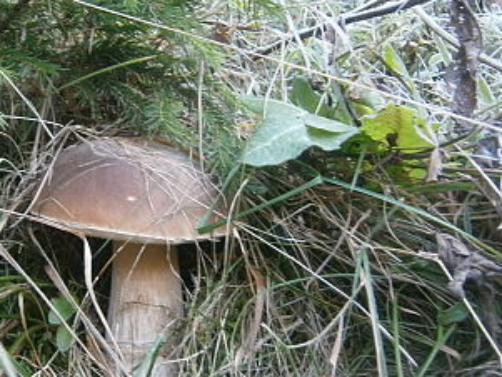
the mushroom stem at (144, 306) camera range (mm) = 516
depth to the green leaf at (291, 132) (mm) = 484
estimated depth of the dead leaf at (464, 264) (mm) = 443
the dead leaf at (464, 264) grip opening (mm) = 22
